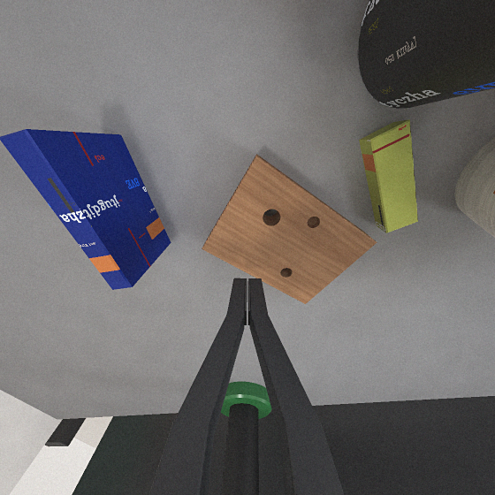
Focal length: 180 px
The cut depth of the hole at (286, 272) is 1.0cm.
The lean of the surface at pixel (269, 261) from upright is 90°.
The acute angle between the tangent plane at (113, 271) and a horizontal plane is 1°.
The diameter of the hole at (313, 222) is 0.9cm.
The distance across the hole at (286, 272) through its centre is 1.0cm.
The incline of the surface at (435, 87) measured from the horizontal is 90°.
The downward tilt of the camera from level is 60°.
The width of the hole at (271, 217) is 1.3cm.
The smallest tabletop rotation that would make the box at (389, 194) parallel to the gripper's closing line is 62°.
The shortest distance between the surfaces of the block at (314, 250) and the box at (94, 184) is 3.4cm.
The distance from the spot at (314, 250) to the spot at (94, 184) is 14.5cm.
